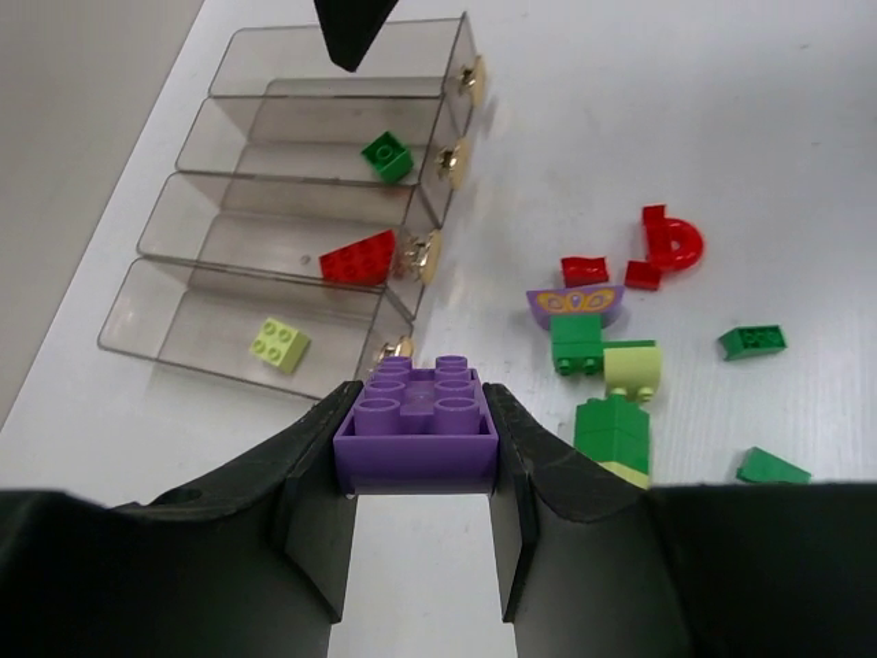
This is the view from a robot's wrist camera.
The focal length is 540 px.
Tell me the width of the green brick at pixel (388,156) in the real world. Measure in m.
0.031 m
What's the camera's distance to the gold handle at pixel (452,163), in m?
0.400 m
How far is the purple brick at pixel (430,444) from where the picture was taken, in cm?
10.4 cm
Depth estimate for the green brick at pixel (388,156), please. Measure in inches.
17.5 in
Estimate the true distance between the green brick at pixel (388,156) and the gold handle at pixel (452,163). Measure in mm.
72 mm
